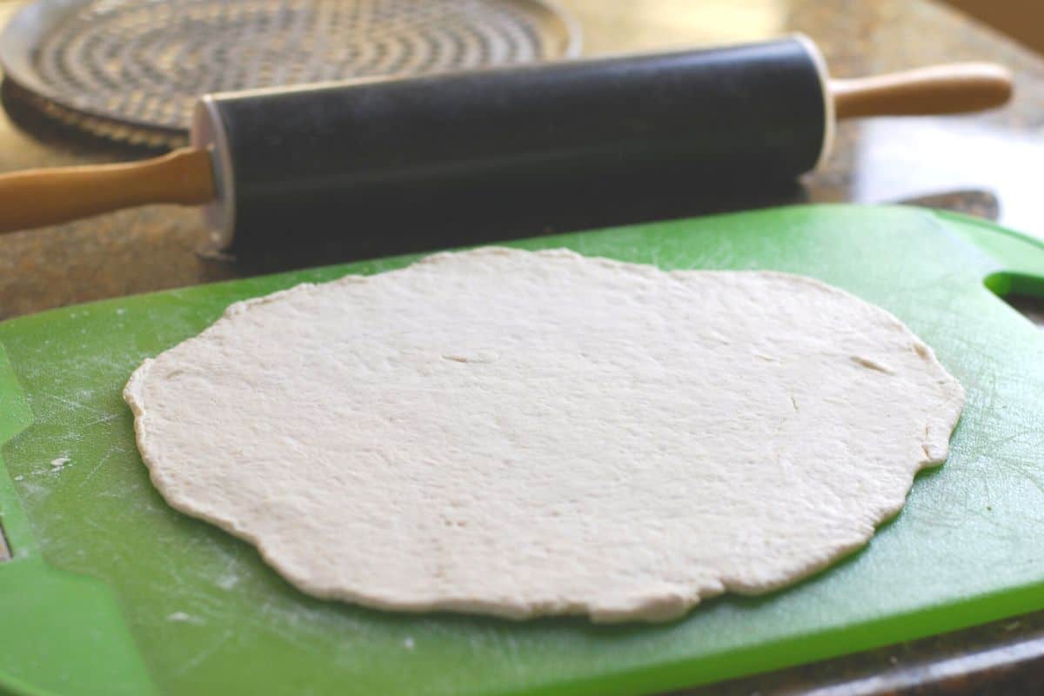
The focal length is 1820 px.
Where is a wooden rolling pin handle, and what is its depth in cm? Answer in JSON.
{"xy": [924, 92], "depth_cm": 81.2}
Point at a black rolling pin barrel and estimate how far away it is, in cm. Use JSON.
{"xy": [516, 126], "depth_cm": 74.1}
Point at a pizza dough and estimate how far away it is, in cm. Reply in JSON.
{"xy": [544, 430], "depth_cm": 61.5}
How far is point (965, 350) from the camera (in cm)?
67.4
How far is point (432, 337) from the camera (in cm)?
66.5
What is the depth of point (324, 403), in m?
0.630
